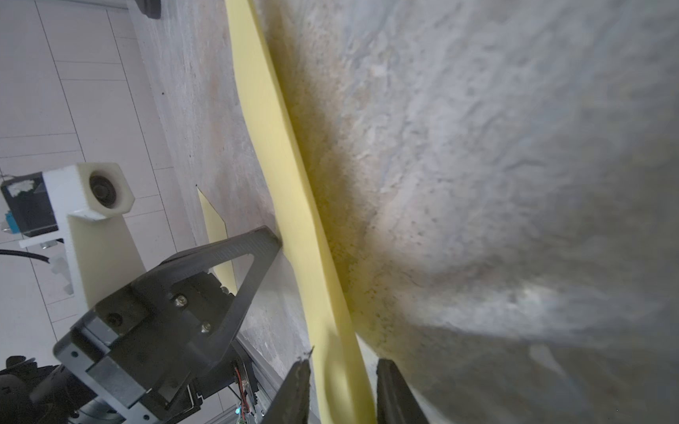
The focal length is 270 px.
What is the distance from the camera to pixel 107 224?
0.563ft

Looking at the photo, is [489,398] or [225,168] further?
[225,168]

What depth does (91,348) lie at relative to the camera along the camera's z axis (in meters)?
0.140

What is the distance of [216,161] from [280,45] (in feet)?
0.592

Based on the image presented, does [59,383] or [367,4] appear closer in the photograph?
[367,4]

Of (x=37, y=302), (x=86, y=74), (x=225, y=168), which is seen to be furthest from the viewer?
(x=86, y=74)

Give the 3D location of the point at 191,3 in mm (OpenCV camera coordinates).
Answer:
(-115, -152, 214)

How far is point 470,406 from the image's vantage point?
0.079m

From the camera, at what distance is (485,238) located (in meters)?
0.064

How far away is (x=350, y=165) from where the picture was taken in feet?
0.328

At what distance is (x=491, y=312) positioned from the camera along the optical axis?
67 mm

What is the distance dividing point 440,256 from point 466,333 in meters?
0.022

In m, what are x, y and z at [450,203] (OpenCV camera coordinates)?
(0.029, -0.002, 0.070)

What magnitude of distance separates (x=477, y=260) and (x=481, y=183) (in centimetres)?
1.9

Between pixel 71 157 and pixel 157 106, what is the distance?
22.4cm

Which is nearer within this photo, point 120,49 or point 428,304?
point 428,304

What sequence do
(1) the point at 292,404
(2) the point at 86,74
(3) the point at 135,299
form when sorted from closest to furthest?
1. (1) the point at 292,404
2. (3) the point at 135,299
3. (2) the point at 86,74

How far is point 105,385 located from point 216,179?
19.5 cm

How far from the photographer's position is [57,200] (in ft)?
0.493

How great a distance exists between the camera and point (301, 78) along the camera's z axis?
113 millimetres

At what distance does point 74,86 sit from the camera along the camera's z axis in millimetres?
639

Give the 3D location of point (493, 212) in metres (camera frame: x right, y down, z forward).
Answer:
(0.036, 0.000, 0.061)

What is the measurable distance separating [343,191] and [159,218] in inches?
29.92
